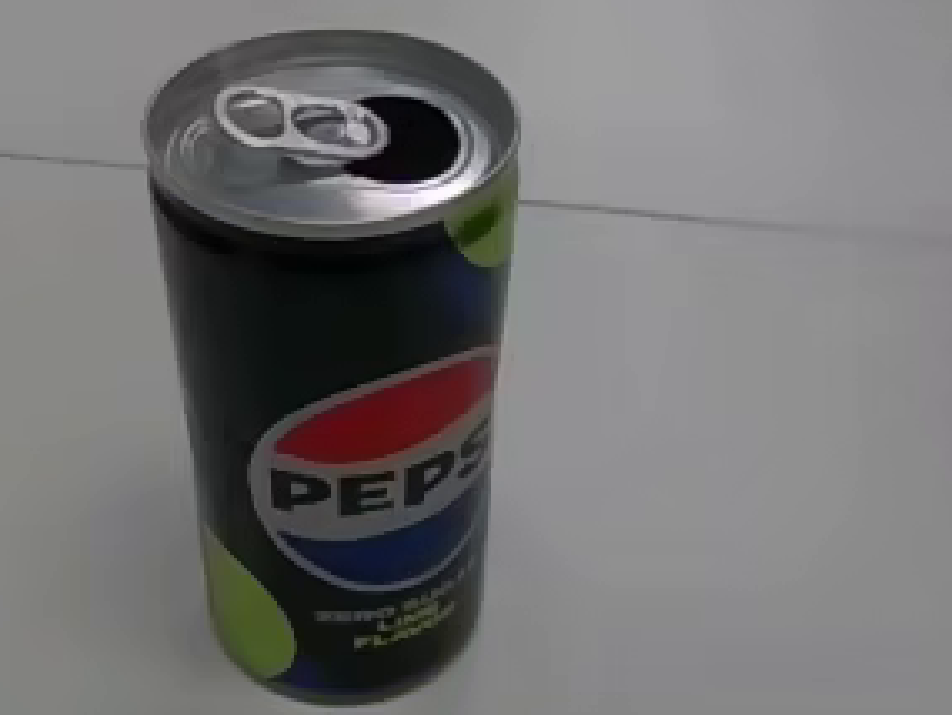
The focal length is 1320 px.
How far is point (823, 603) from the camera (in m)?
0.26
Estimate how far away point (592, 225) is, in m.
0.34
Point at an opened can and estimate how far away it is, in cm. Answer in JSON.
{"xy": [335, 365], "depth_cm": 17.9}
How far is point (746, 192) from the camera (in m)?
0.35
